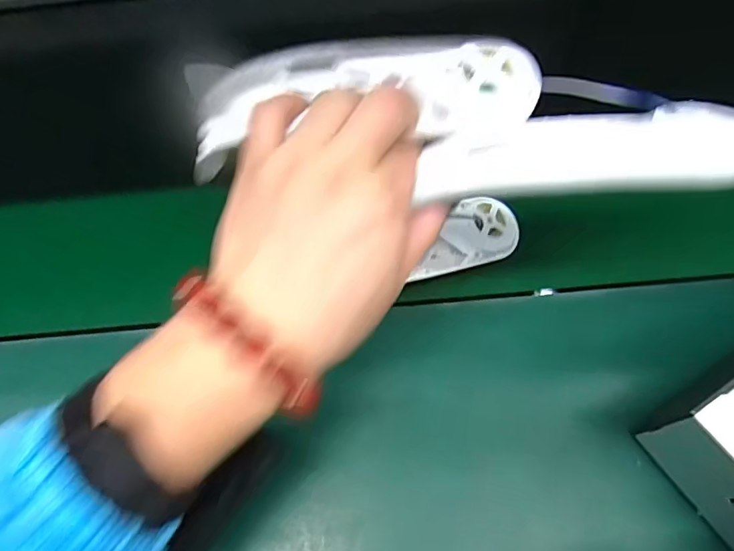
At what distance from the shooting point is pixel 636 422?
330 mm

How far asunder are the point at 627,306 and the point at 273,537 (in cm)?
29.9

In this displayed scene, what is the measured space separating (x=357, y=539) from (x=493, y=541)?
3.41 inches

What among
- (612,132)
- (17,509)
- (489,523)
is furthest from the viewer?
(489,523)

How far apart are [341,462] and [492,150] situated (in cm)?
22.3

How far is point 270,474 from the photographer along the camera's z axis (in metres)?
0.337

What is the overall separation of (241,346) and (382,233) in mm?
71

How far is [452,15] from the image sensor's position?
852 millimetres

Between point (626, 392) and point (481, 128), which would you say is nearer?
point (481, 128)

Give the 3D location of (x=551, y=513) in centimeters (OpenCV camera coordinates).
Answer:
(11.8, 15.2, 32.4)

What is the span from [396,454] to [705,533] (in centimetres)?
19.0

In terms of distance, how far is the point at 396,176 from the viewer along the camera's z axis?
21.5 cm

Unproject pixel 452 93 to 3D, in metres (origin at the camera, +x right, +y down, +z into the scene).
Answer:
(0.044, -0.092, 0.257)

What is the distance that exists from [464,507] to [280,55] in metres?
0.301

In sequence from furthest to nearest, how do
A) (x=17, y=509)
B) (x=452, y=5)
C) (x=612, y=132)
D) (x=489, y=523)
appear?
(x=452, y=5) > (x=489, y=523) > (x=612, y=132) > (x=17, y=509)

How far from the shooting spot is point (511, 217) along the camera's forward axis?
391 millimetres

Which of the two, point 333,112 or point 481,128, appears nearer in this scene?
point 333,112

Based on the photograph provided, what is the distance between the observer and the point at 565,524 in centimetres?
31.9

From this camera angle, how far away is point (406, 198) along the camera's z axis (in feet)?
0.714

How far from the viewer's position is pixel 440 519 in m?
0.331

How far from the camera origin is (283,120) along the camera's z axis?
225mm

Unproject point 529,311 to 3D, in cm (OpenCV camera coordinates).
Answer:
(12.4, 2.7, 38.5)

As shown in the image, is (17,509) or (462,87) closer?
(17,509)
